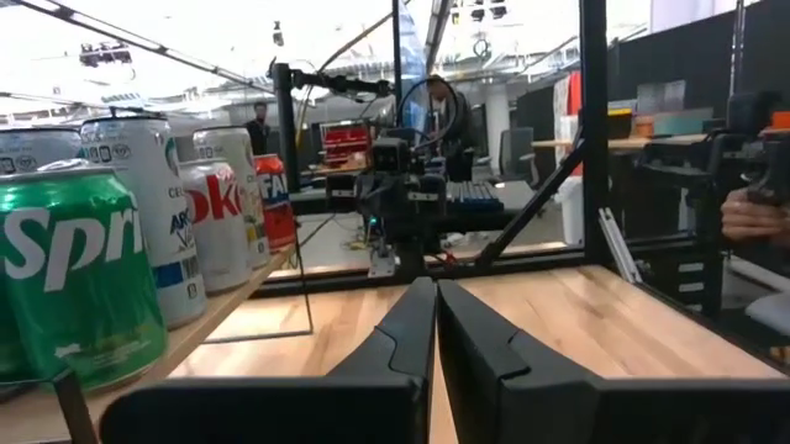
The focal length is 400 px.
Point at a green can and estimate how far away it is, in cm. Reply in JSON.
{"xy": [80, 291], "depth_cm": 20.1}
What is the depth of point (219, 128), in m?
0.406
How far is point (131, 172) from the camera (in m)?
0.272
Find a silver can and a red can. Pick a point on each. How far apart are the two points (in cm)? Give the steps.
Silver can: pixel (206, 174), depth ≈ 34.9 cm
Red can: pixel (269, 170), depth ≈ 49.1 cm
Offset across the image ≈ 2.5 cm
Depth offset = 49.1 − 34.9 = 14.2 cm
Total distance = √(offset across the image² + depth offset²) = √(2.5² + 14.2²) = 14.4 cm
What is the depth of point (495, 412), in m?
0.060
